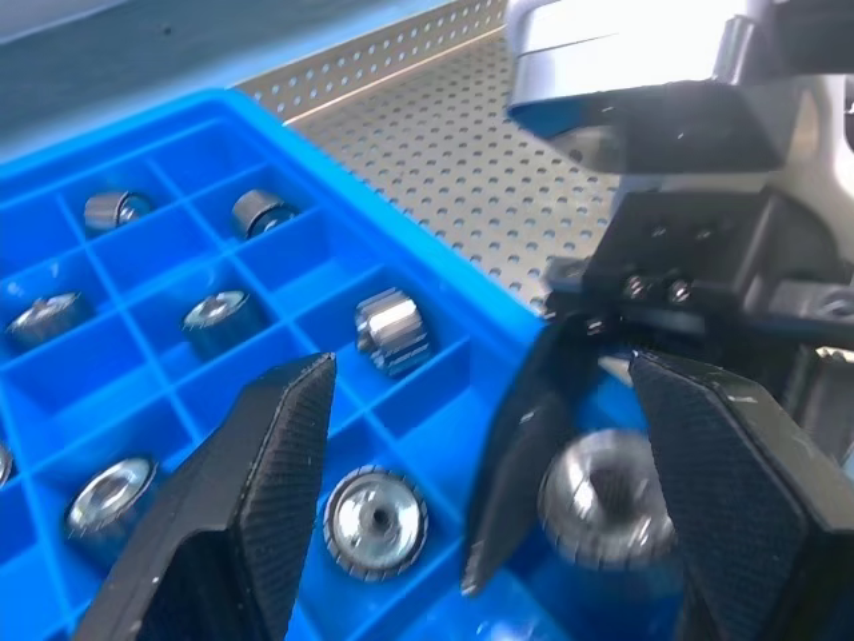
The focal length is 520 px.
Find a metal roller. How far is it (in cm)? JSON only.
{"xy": [392, 337], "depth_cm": 21.3}
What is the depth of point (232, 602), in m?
0.062
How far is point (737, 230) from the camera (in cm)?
10.9
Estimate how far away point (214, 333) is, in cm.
22.7
